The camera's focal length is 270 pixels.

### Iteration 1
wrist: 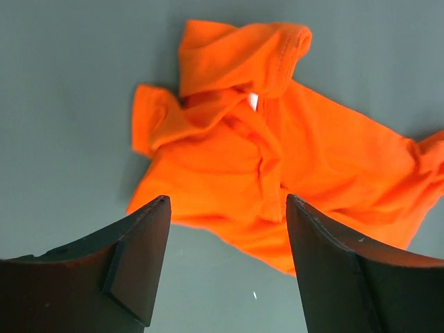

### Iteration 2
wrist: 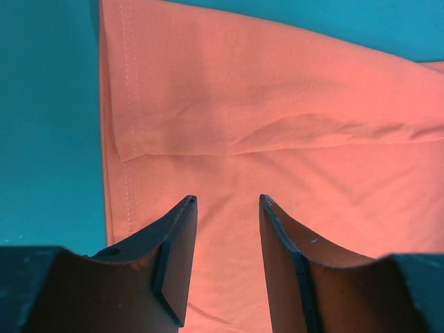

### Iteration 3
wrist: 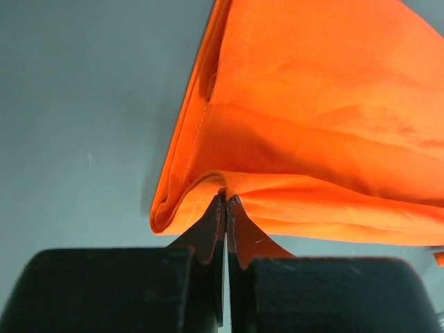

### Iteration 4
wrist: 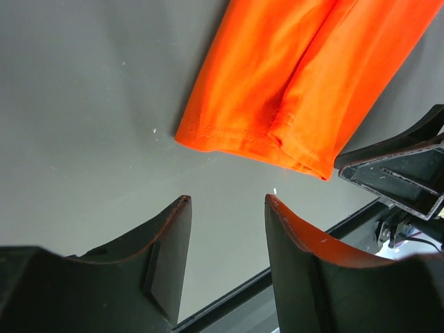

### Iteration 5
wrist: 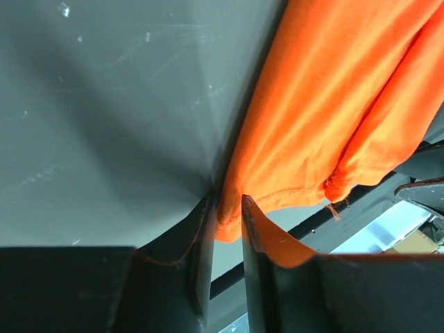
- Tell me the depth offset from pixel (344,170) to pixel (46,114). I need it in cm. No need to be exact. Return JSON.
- {"value_cm": -13}
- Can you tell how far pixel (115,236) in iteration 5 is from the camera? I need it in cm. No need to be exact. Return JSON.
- {"value_cm": 13}
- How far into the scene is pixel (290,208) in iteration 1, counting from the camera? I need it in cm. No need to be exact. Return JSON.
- {"value_cm": 14}
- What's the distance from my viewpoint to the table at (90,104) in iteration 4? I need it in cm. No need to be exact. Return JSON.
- {"value_cm": 15}
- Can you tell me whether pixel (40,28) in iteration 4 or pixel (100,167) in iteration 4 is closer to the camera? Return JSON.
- {"value": "pixel (40,28) in iteration 4"}
